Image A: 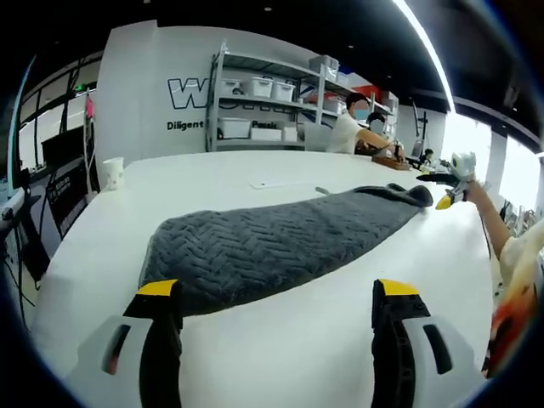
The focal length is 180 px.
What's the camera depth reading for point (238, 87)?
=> Approx. 1845 millimetres
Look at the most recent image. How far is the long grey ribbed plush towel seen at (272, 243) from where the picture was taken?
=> Approx. 232 millimetres
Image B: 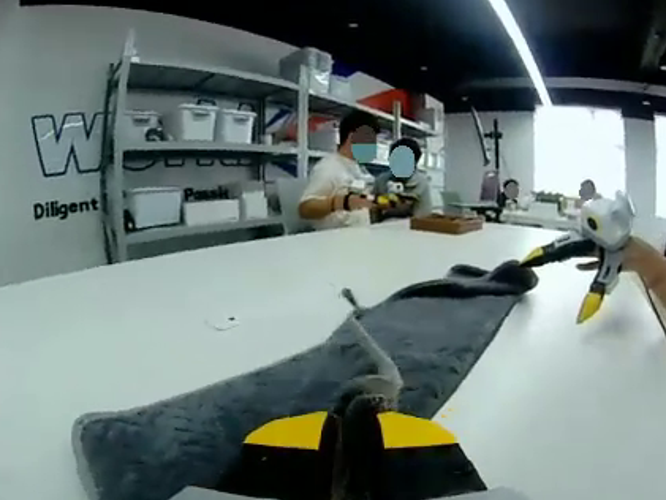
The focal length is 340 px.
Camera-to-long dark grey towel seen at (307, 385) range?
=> Approx. 287 millimetres
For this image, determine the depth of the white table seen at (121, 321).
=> Approx. 430 millimetres
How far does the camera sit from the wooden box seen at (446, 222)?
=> Approx. 1418 millimetres
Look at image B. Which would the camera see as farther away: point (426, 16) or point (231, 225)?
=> Point (426, 16)
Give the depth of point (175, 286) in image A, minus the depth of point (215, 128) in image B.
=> -2049 millimetres
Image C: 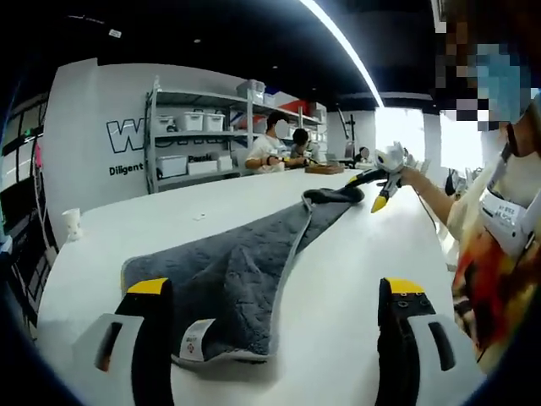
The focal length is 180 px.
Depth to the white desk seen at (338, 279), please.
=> Approx. 222 millimetres
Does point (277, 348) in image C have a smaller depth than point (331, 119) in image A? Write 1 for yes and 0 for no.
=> 1
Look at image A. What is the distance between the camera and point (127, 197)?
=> Approx. 329 millimetres
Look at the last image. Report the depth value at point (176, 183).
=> Approx. 2354 millimetres
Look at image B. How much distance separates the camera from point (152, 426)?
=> Approx. 208 millimetres
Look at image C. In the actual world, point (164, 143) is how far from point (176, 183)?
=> Approx. 650 millimetres
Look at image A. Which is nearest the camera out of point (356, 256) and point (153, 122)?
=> Point (356, 256)
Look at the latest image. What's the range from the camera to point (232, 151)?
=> Approx. 2924 millimetres
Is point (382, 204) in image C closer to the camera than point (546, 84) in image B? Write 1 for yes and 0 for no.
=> 1
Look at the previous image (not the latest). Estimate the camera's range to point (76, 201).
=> Approx. 1900 millimetres
